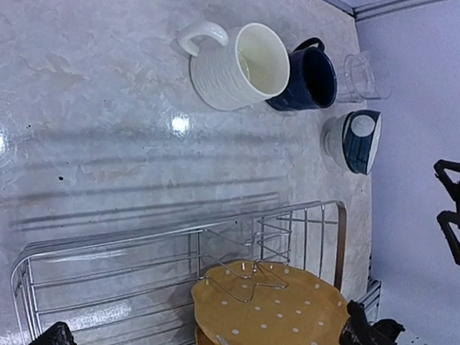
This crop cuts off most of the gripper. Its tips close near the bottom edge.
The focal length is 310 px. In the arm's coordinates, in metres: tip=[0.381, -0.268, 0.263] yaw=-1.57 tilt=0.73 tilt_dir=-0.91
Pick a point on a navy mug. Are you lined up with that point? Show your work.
Navy mug: pixel (317, 88)
Where the gripper would land if it went straight down: (63, 230)
Gap right in the picture ≈ 0.343 m
Gap up in the picture ≈ 0.183 m
Picture right, in the arm's axes = (cos(yaw), sin(yaw)) = (cos(-1.57), sin(-1.57)) = (0.001, -1.000)
Picture up, in the arm's axes = (-sin(yaw), cos(yaw)) = (1.000, 0.001)
Move = gap right × picture right + gap up × picture up = 0.343 × (0.001, -1.000) + 0.183 × (1.000, 0.001) = (0.183, -0.343) m
New position = tip + move = (0.381, -0.268) + (0.183, -0.343) = (0.564, -0.611) m
Distance to move = √(0.183² + (-0.343)²) = 0.389 m
Lined up (within 0.02 m)? 0.389 ≥ 0.02, so no
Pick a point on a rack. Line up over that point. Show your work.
Rack: pixel (118, 287)
Where the gripper would land if it went straight down: (63, 230)
Gap right in the picture ≈ 0.057 m
Gap up in the picture ≈ -0.072 m
Picture right, in the arm's axes = (cos(yaw), sin(yaw)) = (cos(-1.57), sin(-1.57)) = (0.001, -1.000)
Picture up, in the arm's axes = (-sin(yaw), cos(yaw)) = (1.000, 0.001)
Move = gap right × picture right + gap up × picture up = 0.057 × (0.001, -1.000) + (-0.072) × (1.000, 0.001) = (-0.072, -0.057) m
New position = tip + move = (0.381, -0.268) + (-0.072, -0.057) = (0.309, -0.325) m
Distance to move = √((-0.072)² + (-0.057)²) = 0.092 m
Lined up to begin with (within 0.02 m)? 0.092 ≥ 0.02, so no
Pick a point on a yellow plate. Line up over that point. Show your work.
Yellow plate: pixel (287, 330)
Where the gripper would land if it went straight down: (63, 230)
Gap right in the picture ≈ 0.193 m
Gap up in the picture ≈ -0.116 m
Picture right, in the arm's axes = (cos(yaw), sin(yaw)) = (cos(-1.57), sin(-1.57)) = (0.001, -1.000)
Picture up, in the arm's axes = (-sin(yaw), cos(yaw)) = (1.000, 0.001)
Move = gap right × picture right + gap up × picture up = 0.193 × (0.001, -1.000) + (-0.116) × (1.000, 0.001) = (-0.116, -0.193) m
New position = tip + move = (0.381, -0.268) + (-0.116, -0.193) = (0.265, -0.461) m
Distance to move = √((-0.116)² + (-0.193)²) = 0.225 m
Lined up to begin with (within 0.02 m)? 0.225 ≥ 0.02, so no
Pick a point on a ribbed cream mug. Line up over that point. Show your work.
Ribbed cream mug: pixel (235, 73)
Where the gripper would land if it went straight down: (63, 230)
Gap right in the picture ≈ 0.165 m
Gap up in the picture ≈ 0.163 m
Picture right, in the arm's axes = (cos(yaw), sin(yaw)) = (cos(-1.57), sin(-1.57)) = (0.001, -1.000)
Picture up, in the arm's axes = (-sin(yaw), cos(yaw)) = (1.000, 0.001)
Move = gap right × picture right + gap up × picture up = 0.165 × (0.001, -1.000) + 0.163 × (1.000, 0.001) = (0.163, -0.165) m
New position = tip + move = (0.381, -0.268) + (0.163, -0.165) = (0.544, -0.433) m
Distance to move = √(0.163² + (-0.165)²) = 0.232 m
Lined up to begin with (within 0.02 m)? 0.232 ≥ 0.02, so no
